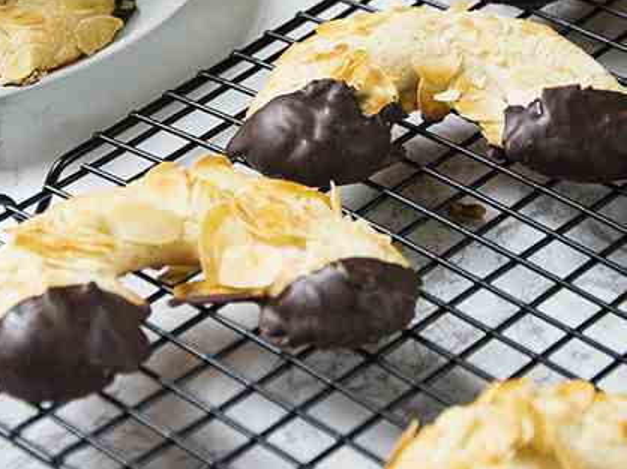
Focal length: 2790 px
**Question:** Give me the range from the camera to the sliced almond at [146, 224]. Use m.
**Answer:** Depth: 0.534 m.

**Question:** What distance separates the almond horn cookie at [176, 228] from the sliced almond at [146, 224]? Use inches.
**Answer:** It's about 0.2 in.

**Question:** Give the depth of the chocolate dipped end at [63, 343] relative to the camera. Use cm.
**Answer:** Roughly 50.3 cm from the viewpoint.

